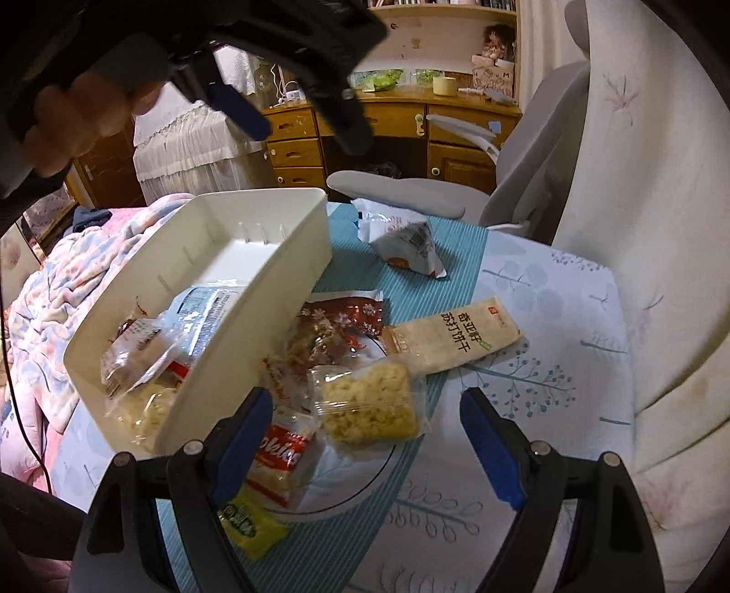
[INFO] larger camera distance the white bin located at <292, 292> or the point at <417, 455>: the white bin located at <292, 292>
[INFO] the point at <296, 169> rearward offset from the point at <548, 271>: 958 mm
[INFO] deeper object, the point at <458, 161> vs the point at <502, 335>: the point at <458, 161>
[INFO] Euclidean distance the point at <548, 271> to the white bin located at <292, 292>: 301 mm
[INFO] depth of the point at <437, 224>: 361 mm
